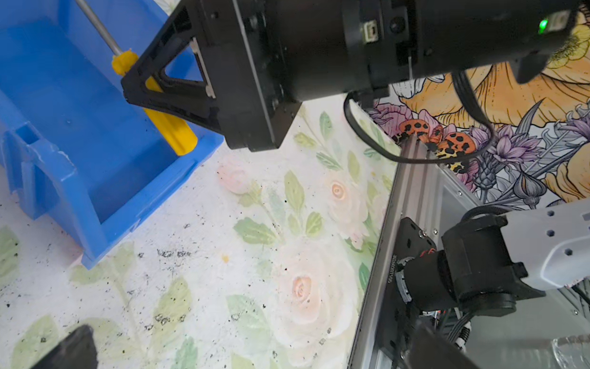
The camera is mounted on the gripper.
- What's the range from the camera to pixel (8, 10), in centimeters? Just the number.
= 25.7
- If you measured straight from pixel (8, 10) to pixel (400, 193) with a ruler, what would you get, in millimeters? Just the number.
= 545
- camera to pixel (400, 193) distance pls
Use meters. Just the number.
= 0.550
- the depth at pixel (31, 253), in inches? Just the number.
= 9.0
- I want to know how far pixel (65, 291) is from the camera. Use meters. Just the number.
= 0.233
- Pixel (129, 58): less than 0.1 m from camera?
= no
